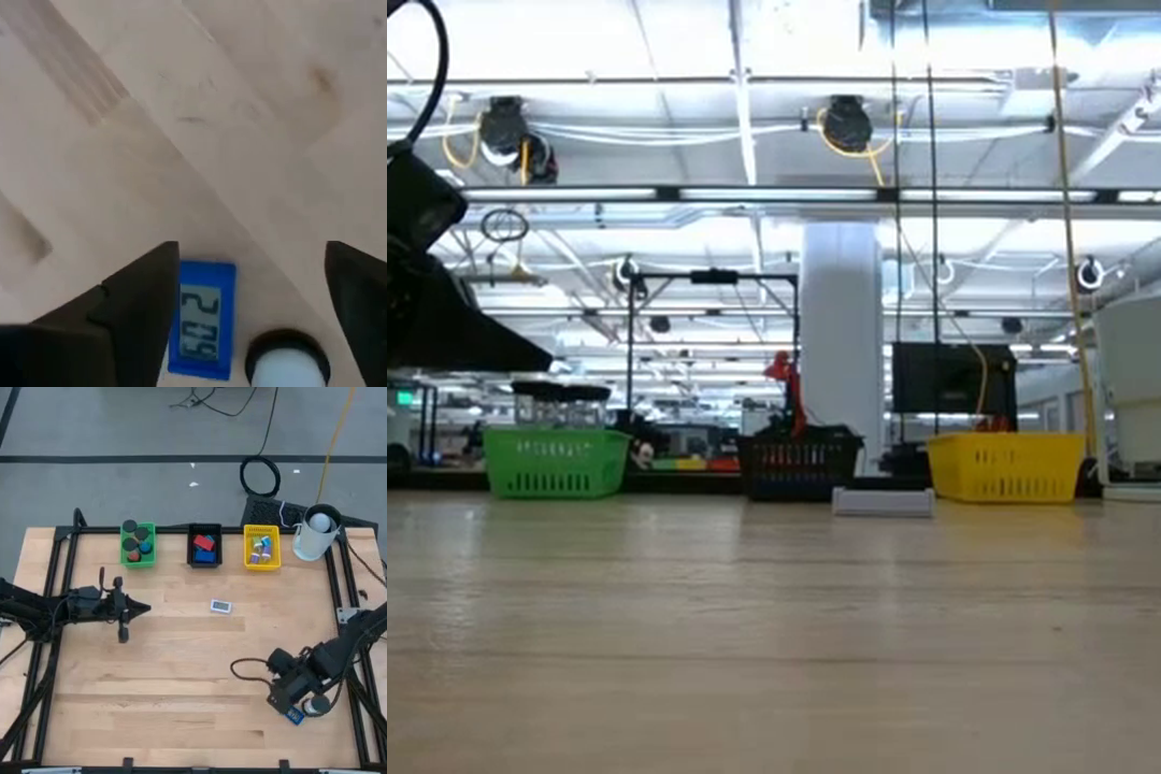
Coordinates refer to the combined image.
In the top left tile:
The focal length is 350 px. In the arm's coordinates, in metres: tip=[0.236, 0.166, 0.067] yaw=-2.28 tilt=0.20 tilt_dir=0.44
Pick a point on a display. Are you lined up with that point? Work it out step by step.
Display: at (202, 333)
Going straight down, the gripper lands at: (263, 194)
Error right in the image ≈ -0.029 m
Error up in the image ≈ -0.072 m
Image right, in the arm's axes = (cos(yaw), sin(yaw)) = (cos(-2.28), sin(-2.28)) = (-0.651, -0.759)
Image up, in the arm's axes = (-sin(yaw), cos(yaw)) = (0.759, -0.651)
Move = error right × image right + error up × image up = -0.029 × (-0.651, -0.759) + (-0.072) × (0.759, -0.651) = (-0.036, 0.069) m
Goal = tip + move = (0.236, 0.166) + (-0.036, 0.069) = (0.200, 0.235) m
Length of the move = √((-0.036)² + 0.069²) = 0.078 m
Lined up (within 0.02 m)? 0.078 ≥ 0.02, so no
